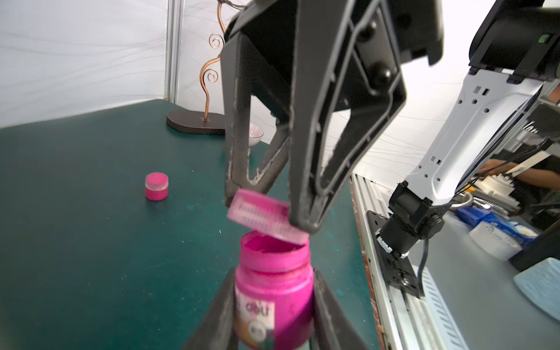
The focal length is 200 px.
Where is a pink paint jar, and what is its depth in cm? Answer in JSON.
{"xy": [156, 183], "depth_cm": 32.6}
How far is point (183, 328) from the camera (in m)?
0.212
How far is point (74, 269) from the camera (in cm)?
22.2
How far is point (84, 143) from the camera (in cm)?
38.9
